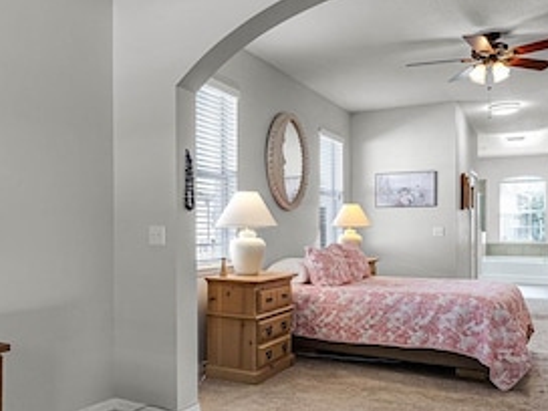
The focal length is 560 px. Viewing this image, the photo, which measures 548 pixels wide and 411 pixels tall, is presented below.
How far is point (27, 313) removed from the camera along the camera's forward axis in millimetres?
2818

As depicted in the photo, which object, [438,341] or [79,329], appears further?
[438,341]

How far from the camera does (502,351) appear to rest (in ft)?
13.9

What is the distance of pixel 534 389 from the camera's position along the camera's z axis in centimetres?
424

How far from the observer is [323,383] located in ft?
13.8

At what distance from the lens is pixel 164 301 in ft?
10.8

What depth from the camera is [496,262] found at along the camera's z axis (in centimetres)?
1296

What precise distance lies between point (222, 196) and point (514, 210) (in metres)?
9.98

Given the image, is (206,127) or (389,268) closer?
(206,127)

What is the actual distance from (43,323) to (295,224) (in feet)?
12.3

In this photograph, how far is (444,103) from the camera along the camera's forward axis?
25.8 ft

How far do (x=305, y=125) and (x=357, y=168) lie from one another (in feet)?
6.15

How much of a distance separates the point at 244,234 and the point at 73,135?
5.86 ft

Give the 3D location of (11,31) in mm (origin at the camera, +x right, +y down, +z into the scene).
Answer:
(-1382, -908, 2805)

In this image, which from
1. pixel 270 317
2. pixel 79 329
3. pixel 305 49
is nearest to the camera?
pixel 79 329

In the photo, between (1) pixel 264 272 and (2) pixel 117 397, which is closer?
(2) pixel 117 397

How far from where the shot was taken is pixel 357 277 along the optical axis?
18.4 feet

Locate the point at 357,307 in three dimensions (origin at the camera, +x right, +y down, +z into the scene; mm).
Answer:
(664, 858, 4767)

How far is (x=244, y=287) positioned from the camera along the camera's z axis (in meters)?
4.21

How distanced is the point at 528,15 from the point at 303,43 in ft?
5.86

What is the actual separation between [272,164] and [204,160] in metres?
1.15

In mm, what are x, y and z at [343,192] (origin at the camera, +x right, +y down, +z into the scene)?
(916, -167, 8064)

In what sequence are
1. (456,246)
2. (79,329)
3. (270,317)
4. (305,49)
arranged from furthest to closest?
(456,246), (305,49), (270,317), (79,329)
